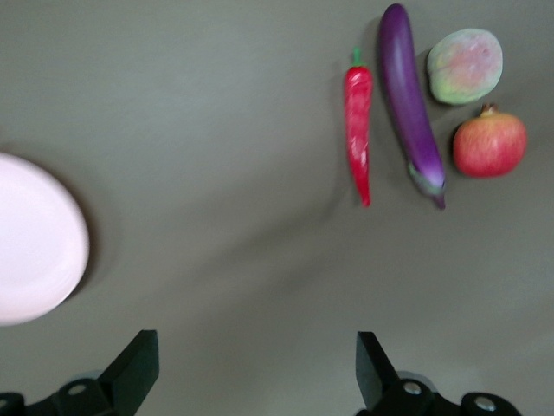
L/R of the pink plate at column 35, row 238 w.r.t. gripper:
Left.
L/R of the chili w.r.t. gripper:
Right.
the pink plate distance from viewpoint:
39.5 cm.
